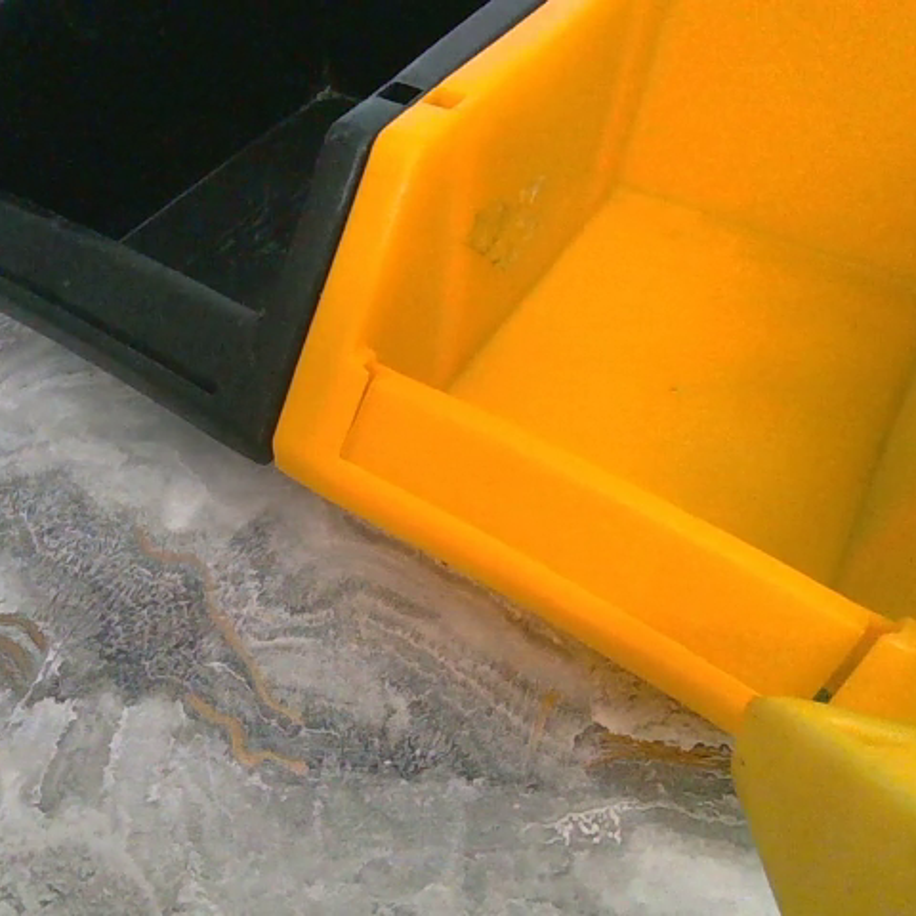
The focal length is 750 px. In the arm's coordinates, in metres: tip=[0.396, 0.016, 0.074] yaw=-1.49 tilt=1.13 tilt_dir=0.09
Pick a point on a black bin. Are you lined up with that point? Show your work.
Black bin: pixel (145, 166)
Going straight down, the gripper lands at: (367, 845)
Offset right in the picture ~ -0.069 m
Offset up in the picture ~ 0.192 m
Picture right, in the arm's axes = (cos(yaw), sin(yaw)) = (cos(-1.49), sin(-1.49)) = (0.081, -0.997)
Picture up, in the arm's axes = (-sin(yaw), cos(yaw)) = (0.997, 0.081)
Move = offset right * picture right + offset up * picture up = -0.069 * (0.081, -0.997) + 0.192 * (0.997, 0.081) = (0.186, 0.084) m
Goal = tip + move = (0.396, 0.016) + (0.186, 0.084) = (0.582, 0.100) m
Length of the move = sqrt(0.186**2 + 0.084**2) = 0.204 m
Lined up (within 0.02 m)? 0.204 >= 0.02, so no
